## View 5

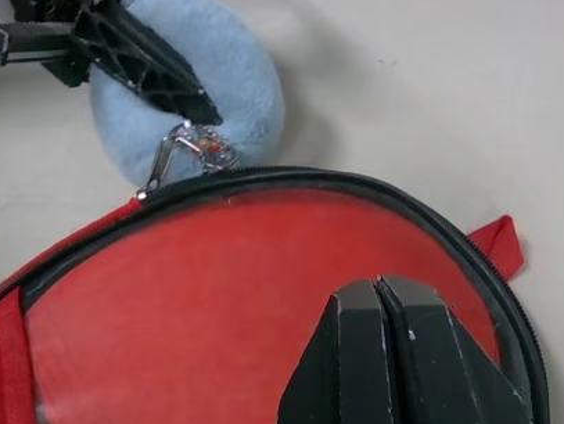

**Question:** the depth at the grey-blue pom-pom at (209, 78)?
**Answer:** Maybe 9.0 inches.

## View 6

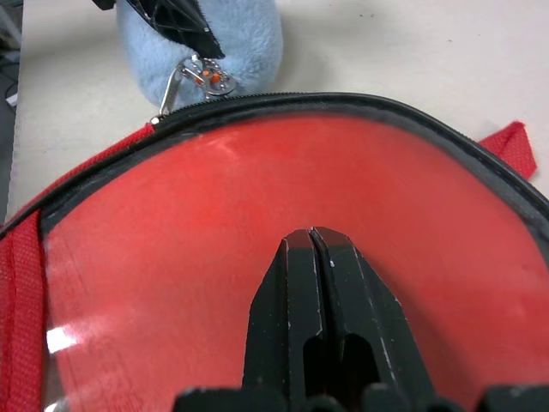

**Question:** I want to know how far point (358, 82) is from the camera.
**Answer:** Depth: 7.2 inches.

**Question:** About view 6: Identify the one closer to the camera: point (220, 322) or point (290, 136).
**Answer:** Point (220, 322) sits closer.

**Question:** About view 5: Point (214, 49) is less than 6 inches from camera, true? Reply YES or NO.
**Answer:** NO.

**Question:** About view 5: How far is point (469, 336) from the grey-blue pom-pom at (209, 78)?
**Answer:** About 7.0 inches.

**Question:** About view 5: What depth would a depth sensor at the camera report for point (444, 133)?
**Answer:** I'd estimate 10.3 inches.

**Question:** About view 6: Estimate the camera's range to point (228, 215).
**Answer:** Around 4.5 inches.

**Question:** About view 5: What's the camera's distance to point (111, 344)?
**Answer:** Maybe 7.2 inches.

